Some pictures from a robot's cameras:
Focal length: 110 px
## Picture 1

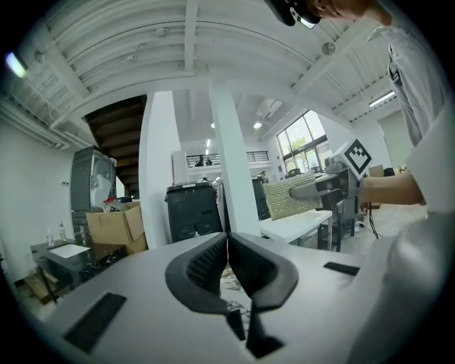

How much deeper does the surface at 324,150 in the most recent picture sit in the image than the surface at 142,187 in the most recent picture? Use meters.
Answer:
The surface at 324,150 in the most recent picture sits 3.38 m further back.
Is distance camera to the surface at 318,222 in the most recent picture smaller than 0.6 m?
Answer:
no
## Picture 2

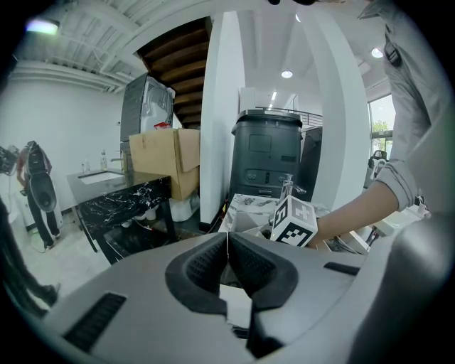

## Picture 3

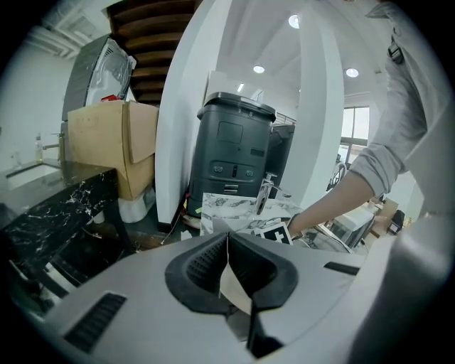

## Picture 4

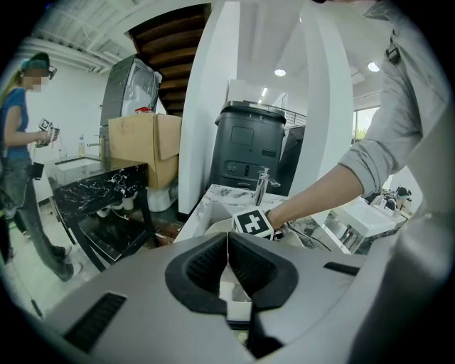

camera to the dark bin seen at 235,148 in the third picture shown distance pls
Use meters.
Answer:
Its depth is about 0.72 m.
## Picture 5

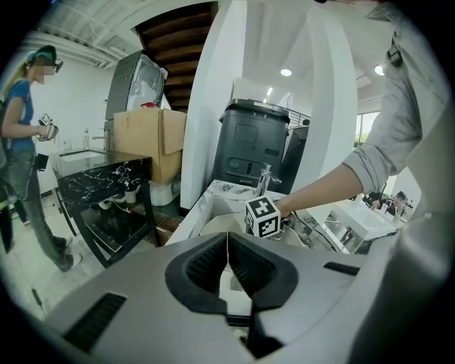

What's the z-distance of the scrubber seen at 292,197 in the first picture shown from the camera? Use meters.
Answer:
It's about 0.22 m away.
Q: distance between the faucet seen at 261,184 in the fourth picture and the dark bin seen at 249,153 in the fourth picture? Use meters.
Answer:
The distance is about 0.41 m.
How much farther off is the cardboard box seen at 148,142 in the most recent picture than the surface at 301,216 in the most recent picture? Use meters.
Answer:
0.14 m behind.
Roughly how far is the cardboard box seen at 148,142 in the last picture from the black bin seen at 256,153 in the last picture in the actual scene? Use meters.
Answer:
Somewhere around 0.75 m.
